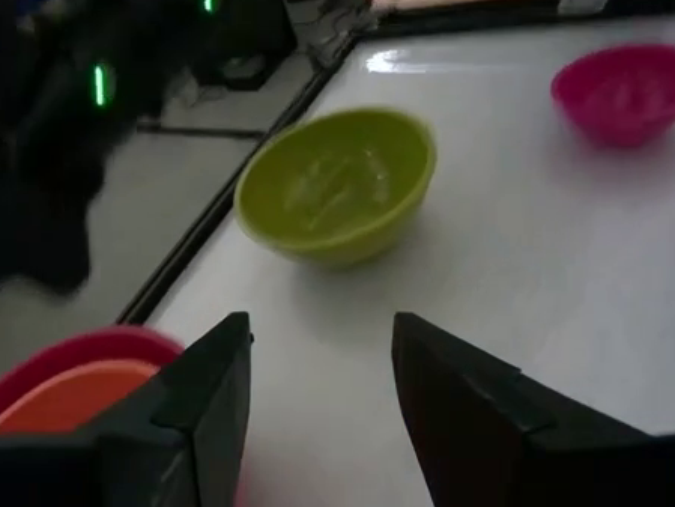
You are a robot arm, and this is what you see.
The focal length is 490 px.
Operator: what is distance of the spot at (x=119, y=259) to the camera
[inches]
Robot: 79.6 in.
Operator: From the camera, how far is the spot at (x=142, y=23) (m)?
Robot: 0.182 m.
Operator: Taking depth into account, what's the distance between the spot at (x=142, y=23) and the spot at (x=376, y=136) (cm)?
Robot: 32.6 cm.
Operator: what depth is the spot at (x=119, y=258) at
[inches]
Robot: 80.0 in.
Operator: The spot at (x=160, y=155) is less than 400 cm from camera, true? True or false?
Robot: True.
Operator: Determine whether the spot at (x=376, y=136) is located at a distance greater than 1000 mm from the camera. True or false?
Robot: False.
